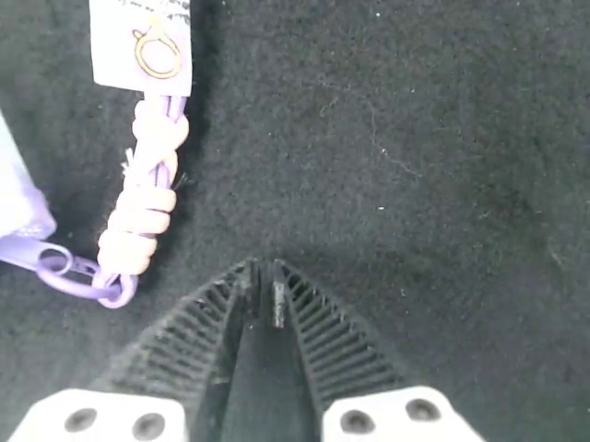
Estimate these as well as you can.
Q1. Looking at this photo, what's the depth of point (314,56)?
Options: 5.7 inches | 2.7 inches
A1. 5.7 inches

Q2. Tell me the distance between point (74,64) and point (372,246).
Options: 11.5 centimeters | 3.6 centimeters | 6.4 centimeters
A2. 11.5 centimeters

